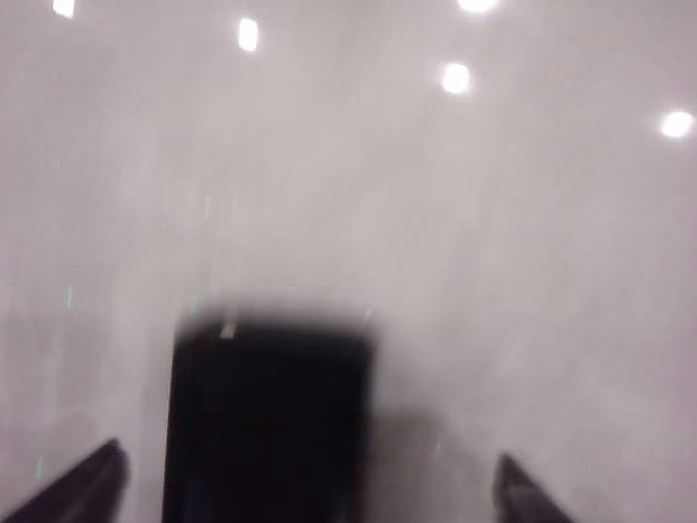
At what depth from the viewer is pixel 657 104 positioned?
0.463 ft

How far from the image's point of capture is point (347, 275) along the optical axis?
0.490ft

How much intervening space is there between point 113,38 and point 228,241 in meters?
0.067

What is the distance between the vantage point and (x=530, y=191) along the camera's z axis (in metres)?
0.145

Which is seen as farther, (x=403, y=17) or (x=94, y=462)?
(x=403, y=17)

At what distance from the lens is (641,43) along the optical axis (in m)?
0.140

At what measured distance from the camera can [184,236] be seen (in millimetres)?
151

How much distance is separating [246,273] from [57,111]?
7.3cm

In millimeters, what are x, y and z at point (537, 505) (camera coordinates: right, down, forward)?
(31, 40, 85)

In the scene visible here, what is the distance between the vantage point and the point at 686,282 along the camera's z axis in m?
0.145

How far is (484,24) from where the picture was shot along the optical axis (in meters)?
0.142

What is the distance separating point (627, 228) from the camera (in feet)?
0.473

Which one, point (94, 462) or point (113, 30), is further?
point (113, 30)

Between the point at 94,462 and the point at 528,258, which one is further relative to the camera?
the point at 528,258

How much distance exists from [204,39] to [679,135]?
0.137m

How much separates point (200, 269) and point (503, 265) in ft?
0.290

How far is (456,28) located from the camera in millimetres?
142

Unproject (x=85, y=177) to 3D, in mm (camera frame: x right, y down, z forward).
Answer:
(-77, -25, 152)

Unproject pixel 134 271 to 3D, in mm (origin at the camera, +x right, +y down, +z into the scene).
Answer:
(-64, 3, 153)

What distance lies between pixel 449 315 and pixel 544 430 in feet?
0.144

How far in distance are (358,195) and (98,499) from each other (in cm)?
9.6
